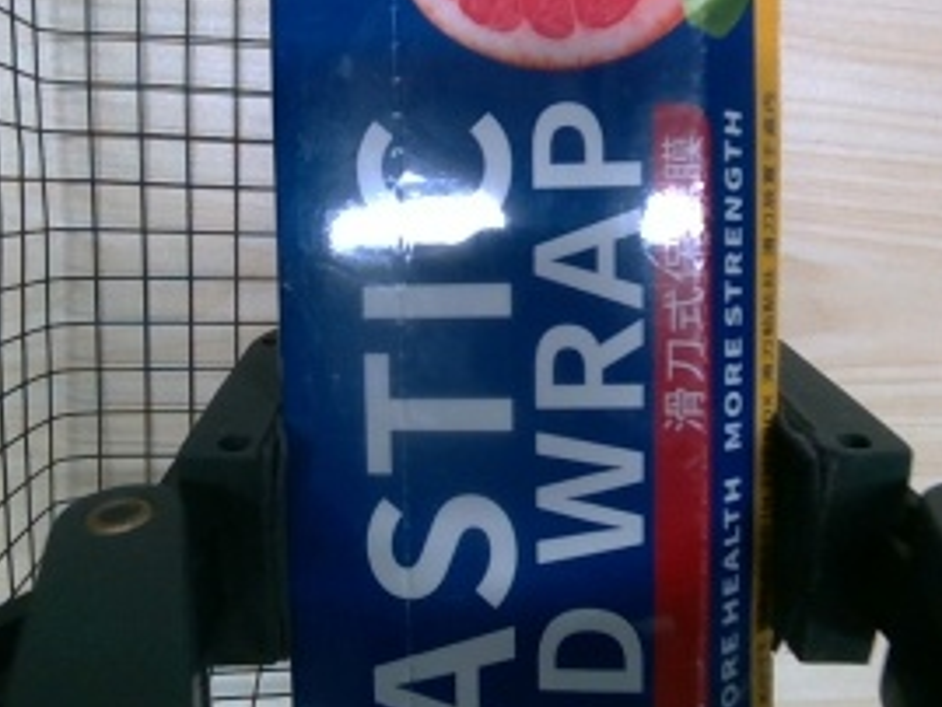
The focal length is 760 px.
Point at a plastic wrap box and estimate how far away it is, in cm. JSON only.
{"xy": [520, 344], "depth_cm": 7.3}
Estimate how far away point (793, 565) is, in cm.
7.6
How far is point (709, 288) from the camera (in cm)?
7.3
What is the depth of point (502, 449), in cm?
7.4
